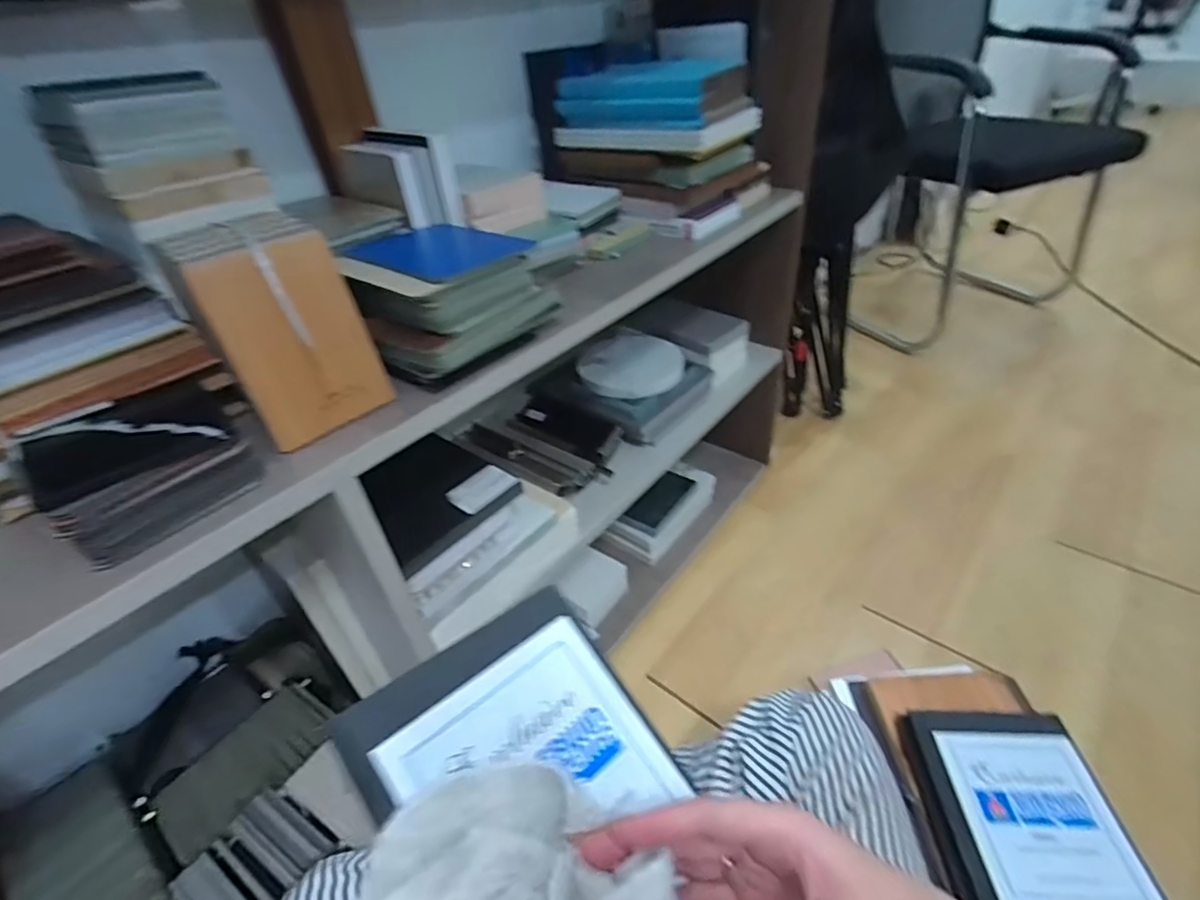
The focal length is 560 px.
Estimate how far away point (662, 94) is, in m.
0.661
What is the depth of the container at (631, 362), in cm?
82.0
